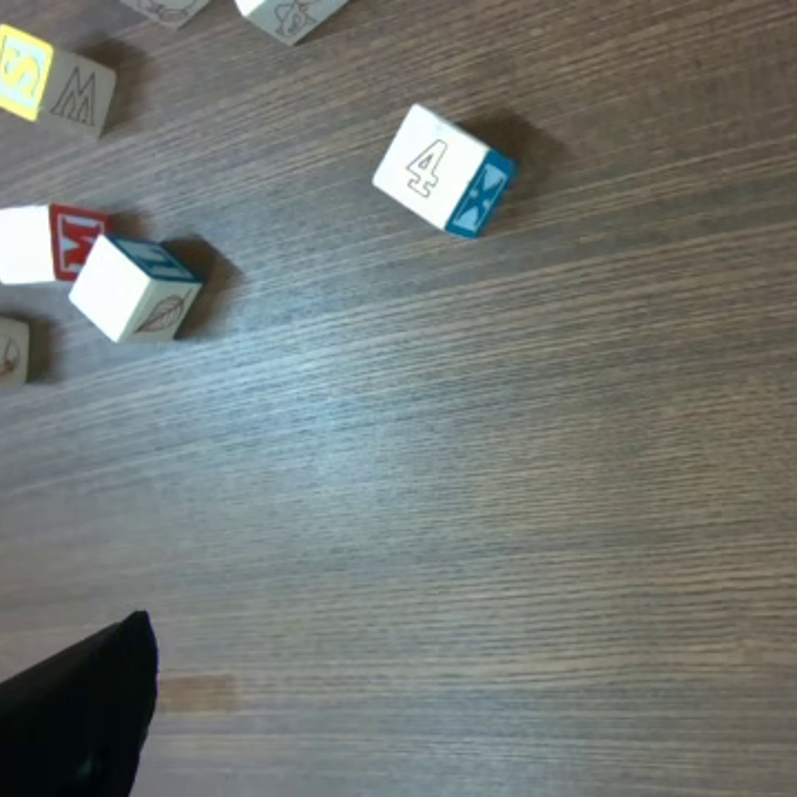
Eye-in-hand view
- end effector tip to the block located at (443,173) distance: 17 cm
